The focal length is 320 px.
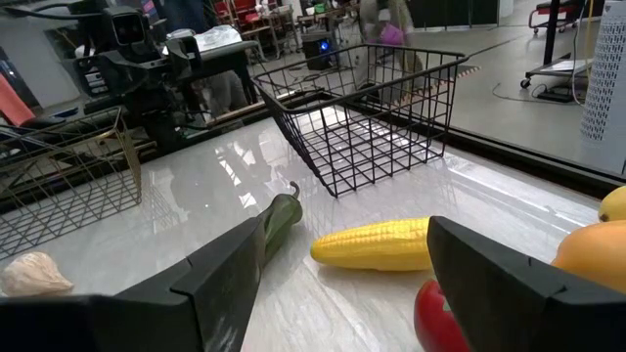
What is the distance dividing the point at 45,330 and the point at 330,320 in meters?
0.24

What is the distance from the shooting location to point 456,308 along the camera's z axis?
0.288 feet

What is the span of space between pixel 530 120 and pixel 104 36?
2504mm

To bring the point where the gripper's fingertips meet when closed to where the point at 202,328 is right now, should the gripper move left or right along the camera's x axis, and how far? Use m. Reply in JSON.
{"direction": "left", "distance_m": 0.033}

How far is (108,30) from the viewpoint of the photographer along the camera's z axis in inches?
19.50

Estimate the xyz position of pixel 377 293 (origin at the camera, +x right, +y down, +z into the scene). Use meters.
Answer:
(0.052, 0.097, 0.264)

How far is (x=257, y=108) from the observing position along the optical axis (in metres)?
0.79

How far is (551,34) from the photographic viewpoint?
9.130 ft

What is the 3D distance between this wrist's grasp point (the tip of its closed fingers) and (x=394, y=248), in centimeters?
16.7

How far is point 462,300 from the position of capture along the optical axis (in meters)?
0.09

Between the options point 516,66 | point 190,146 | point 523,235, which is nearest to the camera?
point 523,235

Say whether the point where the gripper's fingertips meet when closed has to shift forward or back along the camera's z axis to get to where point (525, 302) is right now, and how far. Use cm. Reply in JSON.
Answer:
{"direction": "back", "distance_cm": 4.7}

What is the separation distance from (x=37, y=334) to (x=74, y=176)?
74.9 centimetres

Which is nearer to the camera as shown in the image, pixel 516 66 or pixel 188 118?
pixel 188 118

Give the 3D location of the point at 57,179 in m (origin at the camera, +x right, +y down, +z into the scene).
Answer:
(-0.515, 0.004, 0.626)

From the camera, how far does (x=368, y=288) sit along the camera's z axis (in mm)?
270

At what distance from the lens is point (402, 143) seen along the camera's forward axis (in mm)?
481

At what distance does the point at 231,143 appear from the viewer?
659 mm

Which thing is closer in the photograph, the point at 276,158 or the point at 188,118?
the point at 276,158

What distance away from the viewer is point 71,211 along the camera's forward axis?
540 mm

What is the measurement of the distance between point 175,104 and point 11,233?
1.173ft

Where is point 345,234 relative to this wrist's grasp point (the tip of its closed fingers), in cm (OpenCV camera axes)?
(1.8, 3.3, 18.1)

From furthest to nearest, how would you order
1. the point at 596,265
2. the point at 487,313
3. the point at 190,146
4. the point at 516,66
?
1. the point at 516,66
2. the point at 190,146
3. the point at 596,265
4. the point at 487,313

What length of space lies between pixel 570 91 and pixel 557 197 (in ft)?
9.42

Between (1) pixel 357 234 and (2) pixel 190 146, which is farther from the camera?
(2) pixel 190 146

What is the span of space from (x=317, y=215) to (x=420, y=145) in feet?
0.63

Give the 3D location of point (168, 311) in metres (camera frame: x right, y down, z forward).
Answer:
(-0.024, 0.022, 0.051)
